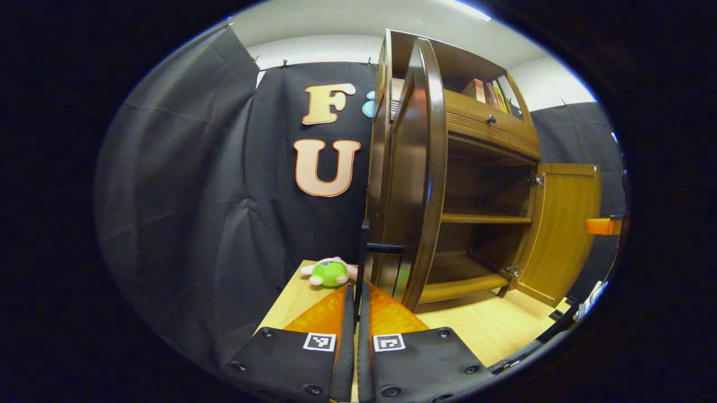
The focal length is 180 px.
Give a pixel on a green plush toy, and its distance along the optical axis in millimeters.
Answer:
(329, 272), 655 millimeters

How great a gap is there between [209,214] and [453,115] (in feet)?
3.183

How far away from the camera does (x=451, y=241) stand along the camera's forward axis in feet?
2.599

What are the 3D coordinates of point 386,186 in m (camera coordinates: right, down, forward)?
(0.062, -0.041, 0.388)

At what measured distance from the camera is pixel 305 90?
83.5cm

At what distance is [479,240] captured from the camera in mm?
735

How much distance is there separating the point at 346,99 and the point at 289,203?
737 mm

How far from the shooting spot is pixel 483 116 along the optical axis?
1.144 feet

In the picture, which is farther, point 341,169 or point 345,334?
point 341,169

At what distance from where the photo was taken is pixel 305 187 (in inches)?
35.60

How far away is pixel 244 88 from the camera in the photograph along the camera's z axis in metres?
0.651

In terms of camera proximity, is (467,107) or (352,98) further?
(352,98)

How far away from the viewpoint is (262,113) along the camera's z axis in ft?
2.668

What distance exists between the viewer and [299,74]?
824 millimetres

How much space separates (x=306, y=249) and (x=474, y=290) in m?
0.898

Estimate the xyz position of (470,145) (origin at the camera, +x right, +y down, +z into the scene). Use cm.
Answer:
(30.4, -17.8, 39.4)

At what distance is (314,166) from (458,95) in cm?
74.5

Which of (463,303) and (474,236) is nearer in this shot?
(463,303)
